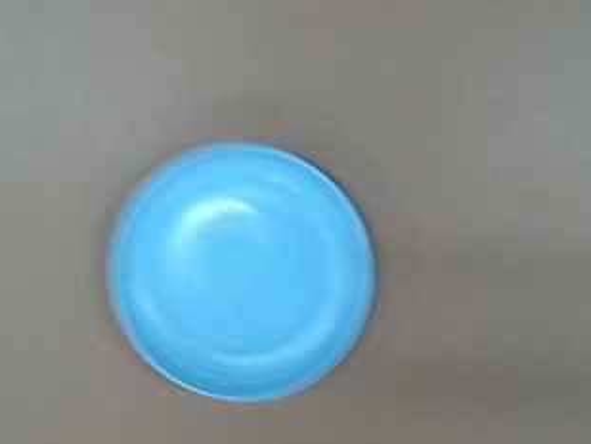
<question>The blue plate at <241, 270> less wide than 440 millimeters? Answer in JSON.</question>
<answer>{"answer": true}</answer>
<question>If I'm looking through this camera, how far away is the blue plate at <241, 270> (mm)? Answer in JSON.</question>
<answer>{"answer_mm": 592}</answer>
